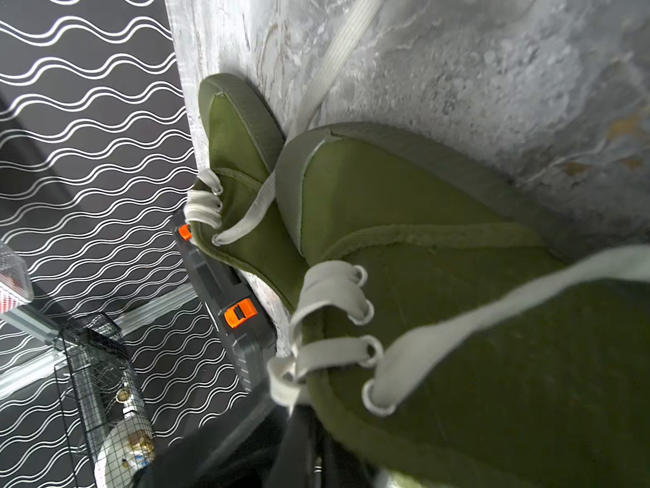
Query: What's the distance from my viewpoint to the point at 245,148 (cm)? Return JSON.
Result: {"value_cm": 20.9}
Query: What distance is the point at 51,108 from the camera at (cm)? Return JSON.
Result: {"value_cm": 38.7}
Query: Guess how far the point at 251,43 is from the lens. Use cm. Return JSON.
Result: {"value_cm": 21.8}
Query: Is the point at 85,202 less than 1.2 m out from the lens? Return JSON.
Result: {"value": true}
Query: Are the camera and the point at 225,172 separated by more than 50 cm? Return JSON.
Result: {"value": false}
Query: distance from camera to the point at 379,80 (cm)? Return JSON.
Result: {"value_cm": 14.0}
